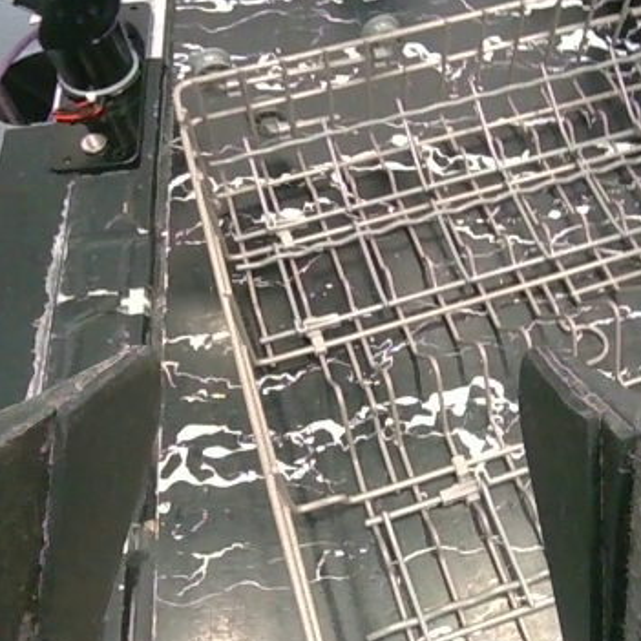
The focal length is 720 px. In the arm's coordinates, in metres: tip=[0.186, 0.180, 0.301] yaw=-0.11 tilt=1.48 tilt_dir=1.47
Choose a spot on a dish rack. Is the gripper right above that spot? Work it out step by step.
Dish rack: pixel (441, 198)
Where the gripper would land: (367, 610)
Error right in the image ≈ 0.056 m
Error up in the image ≈ 0.281 m
Image right, in the arm's axes = (cos(yaw), sin(yaw)) = (cos(-0.11), sin(-0.11)) = (0.994, -0.110)
Image up, in the arm's axes = (-sin(yaw), cos(yaw)) = (0.110, 0.994)
Move = error right × image right + error up × image up = 0.056 × (0.994, -0.110) + 0.281 × (0.110, 0.994) = (0.087, 0.273) m
Goal = tip + move = (0.186, 0.180) + (0.087, 0.273) = (0.273, 0.453) m
Distance to move = √(0.087² + 0.273²) = 0.287 m
Lined up (within 0.02 m)? 0.287 ≥ 0.02, so no
